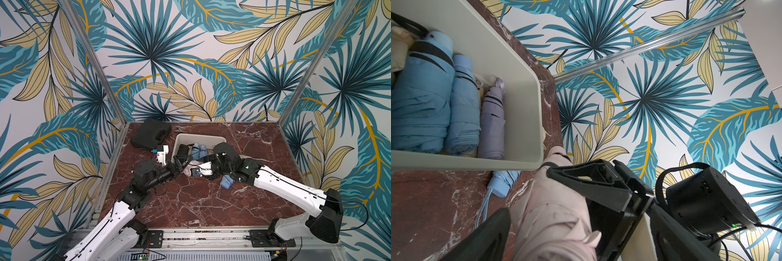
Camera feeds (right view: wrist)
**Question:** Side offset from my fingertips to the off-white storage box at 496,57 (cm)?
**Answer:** left 16.0 cm

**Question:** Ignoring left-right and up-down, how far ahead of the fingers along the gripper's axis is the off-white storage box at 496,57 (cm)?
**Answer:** 25.4 cm

